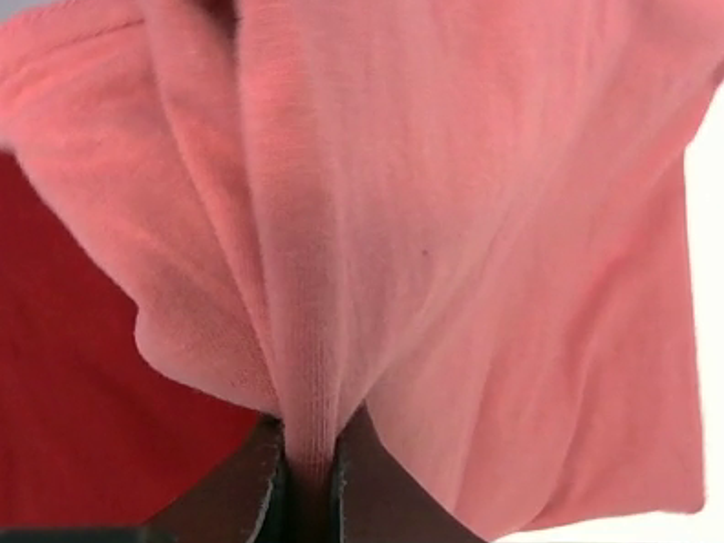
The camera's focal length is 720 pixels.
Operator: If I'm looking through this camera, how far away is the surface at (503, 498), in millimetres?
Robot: ~224 millimetres.
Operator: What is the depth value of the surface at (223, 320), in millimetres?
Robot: ~131 millimetres.
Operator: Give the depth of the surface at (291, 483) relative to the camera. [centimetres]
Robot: ~9.5 centimetres.
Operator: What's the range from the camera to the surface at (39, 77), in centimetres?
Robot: ~14.9 centimetres.
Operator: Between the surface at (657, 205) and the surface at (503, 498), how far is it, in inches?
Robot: ~4.5 inches.
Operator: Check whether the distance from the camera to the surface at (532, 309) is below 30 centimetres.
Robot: Yes.
